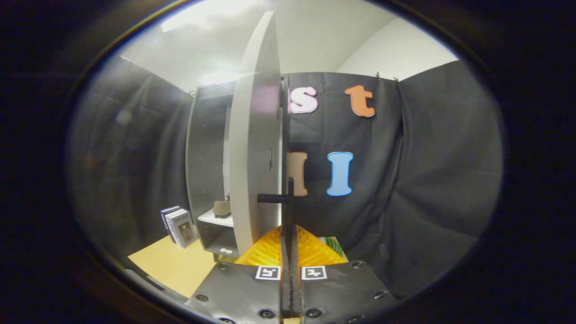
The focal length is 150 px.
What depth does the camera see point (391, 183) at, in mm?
Roughly 789 millimetres.
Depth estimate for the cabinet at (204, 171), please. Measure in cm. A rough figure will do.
Estimated at 57 centimetres.
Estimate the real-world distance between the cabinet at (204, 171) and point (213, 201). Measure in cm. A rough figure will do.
Approximately 19 centimetres.
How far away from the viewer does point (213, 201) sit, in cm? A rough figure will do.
Its depth is about 64 centimetres.
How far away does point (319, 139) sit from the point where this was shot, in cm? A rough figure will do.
87 centimetres.
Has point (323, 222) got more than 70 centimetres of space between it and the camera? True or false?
True.
